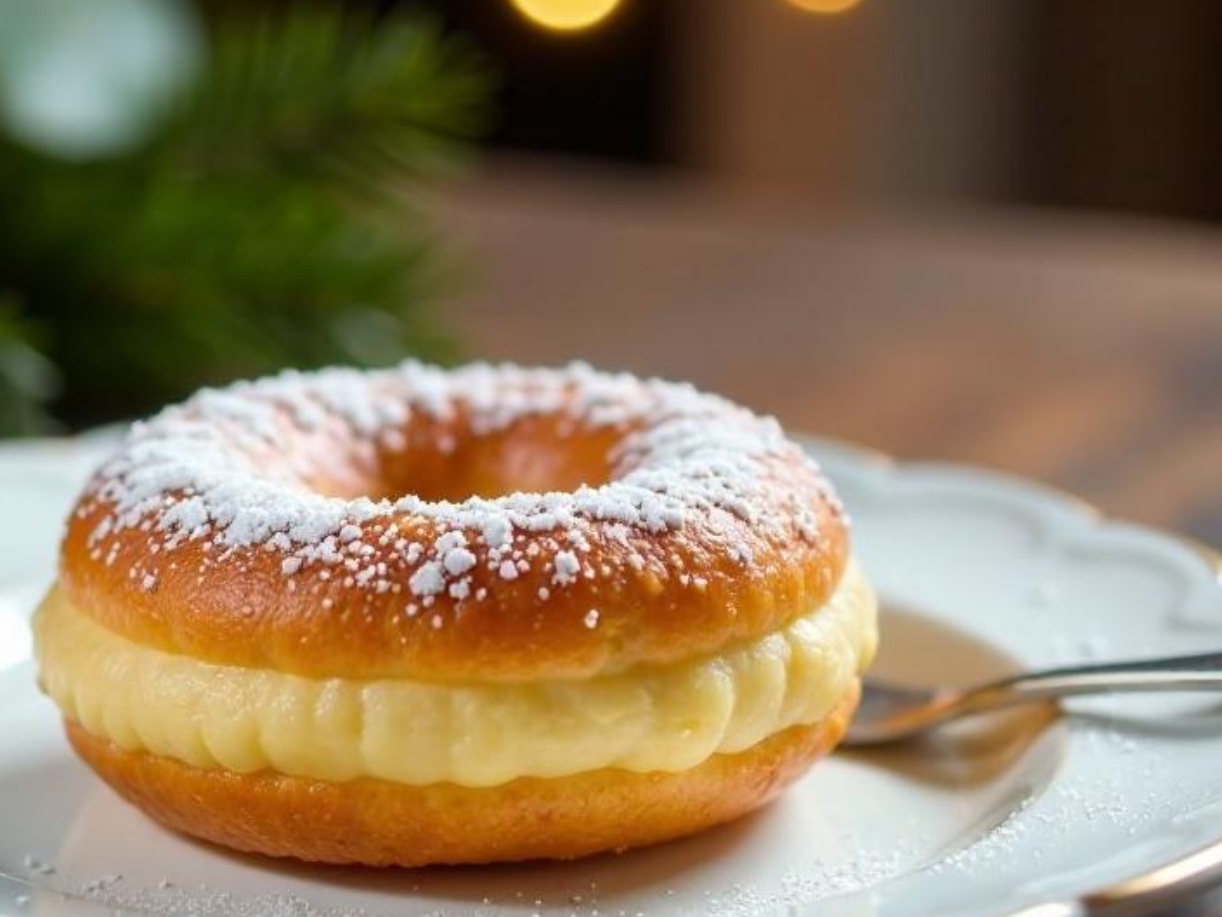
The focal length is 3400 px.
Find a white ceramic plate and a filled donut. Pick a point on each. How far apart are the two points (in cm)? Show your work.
White ceramic plate: pixel (39, 881), depth ≈ 38.6 cm
Filled donut: pixel (453, 612), depth ≈ 37.1 cm
Offset across the image ≈ 5.6 cm
Depth offset = 38.6 − 37.1 = 1.5 cm
Straight-line distance = √(offset across the image² + depth offset²) = √(5.6² + 1.5²) = 5.8 cm
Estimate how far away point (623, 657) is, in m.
0.375
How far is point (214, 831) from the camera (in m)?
0.390
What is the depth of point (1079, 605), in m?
0.445
